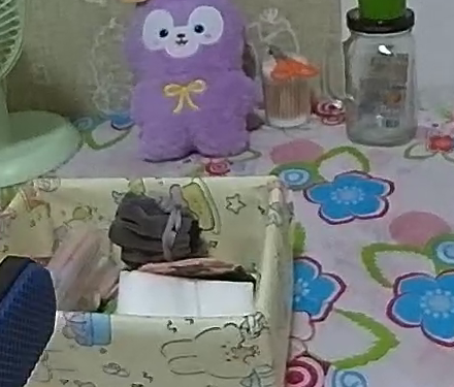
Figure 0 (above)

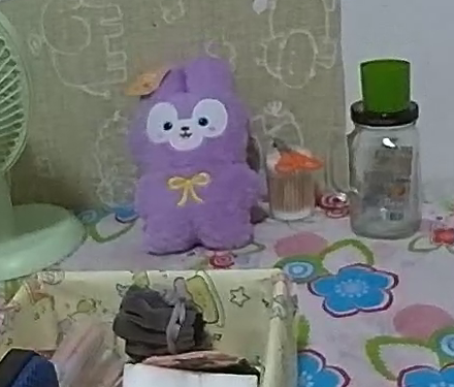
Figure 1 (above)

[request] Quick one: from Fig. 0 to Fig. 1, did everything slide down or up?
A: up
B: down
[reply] B
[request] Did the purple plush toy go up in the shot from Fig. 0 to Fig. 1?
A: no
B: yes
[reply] A
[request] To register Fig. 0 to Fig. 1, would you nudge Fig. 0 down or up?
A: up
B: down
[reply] B
